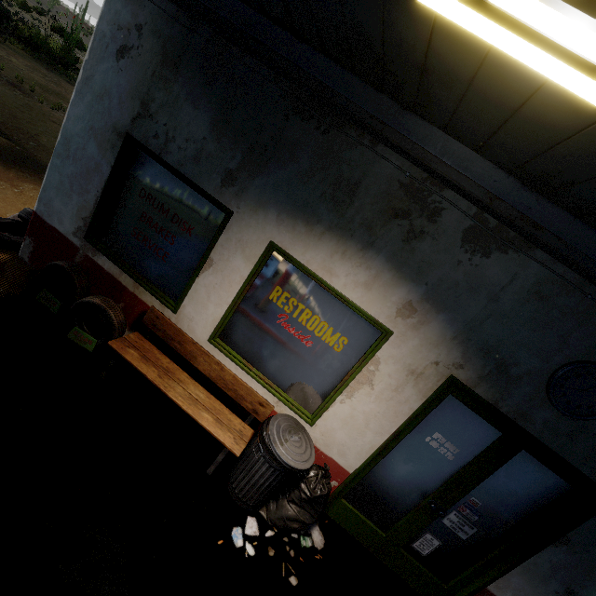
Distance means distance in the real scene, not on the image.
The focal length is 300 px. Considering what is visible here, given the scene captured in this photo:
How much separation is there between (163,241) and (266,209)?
1.53 metres

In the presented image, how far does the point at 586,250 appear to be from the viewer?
2.53 metres

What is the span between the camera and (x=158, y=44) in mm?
3430

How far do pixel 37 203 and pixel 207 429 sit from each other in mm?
4077

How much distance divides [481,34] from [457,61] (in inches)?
27.4

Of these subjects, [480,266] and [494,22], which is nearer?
[494,22]

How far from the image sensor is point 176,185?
374 cm

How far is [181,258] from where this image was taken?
154 inches

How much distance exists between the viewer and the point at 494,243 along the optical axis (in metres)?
2.87

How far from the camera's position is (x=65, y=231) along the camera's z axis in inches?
168

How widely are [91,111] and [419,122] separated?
3989 mm

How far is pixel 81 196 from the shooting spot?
409 cm

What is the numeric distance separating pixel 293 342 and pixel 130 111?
3.48 metres

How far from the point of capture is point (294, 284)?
139 inches

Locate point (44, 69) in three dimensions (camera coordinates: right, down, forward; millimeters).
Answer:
(-15554, -14013, 18266)

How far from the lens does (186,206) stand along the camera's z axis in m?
3.75

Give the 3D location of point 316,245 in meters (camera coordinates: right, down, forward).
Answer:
(0.20, -0.59, 3.34)

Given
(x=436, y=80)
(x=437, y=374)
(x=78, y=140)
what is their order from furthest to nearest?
(x=78, y=140)
(x=437, y=374)
(x=436, y=80)

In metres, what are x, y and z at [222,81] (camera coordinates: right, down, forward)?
(-0.84, -2.40, 3.31)

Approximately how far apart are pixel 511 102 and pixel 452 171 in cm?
89

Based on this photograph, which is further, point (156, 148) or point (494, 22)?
point (156, 148)

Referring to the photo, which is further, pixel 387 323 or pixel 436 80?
pixel 387 323

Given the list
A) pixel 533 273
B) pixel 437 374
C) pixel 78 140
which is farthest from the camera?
pixel 78 140
